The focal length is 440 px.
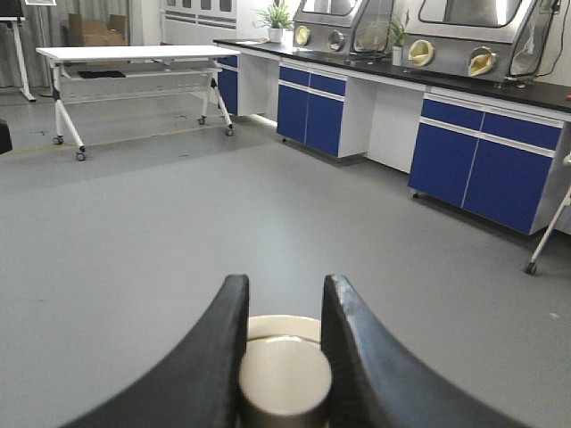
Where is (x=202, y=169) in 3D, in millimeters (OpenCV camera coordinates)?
(-616, -212, 3157)

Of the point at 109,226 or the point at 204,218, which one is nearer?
the point at 109,226

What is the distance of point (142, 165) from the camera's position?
10.373 feet

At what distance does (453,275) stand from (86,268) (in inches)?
65.55

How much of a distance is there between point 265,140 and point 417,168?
1541 millimetres

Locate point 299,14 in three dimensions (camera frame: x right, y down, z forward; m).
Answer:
(0.088, -1.487, 3.539)

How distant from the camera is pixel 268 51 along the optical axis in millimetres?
3650

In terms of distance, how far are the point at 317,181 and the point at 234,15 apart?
2.30 metres

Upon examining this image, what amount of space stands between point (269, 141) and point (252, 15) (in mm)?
1365

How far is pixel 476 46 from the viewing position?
96.96 inches

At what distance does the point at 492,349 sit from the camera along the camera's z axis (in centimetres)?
161.6

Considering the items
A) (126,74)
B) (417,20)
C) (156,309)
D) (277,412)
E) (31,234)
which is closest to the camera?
(277,412)

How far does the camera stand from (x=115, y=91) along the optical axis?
11.045ft

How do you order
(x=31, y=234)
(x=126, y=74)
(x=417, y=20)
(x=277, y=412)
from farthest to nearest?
(x=126, y=74) → (x=417, y=20) → (x=31, y=234) → (x=277, y=412)

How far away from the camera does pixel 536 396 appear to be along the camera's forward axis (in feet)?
4.67

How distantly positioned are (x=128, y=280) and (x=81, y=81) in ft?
6.22

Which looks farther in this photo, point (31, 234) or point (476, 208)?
point (476, 208)

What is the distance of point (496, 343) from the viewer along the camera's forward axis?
5.390 feet

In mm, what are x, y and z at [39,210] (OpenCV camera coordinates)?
(-1373, 66, 2426)

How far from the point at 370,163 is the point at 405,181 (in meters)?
0.40

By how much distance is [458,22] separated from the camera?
2573mm

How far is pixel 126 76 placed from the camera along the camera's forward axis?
3.26 m

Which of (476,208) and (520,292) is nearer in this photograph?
(520,292)
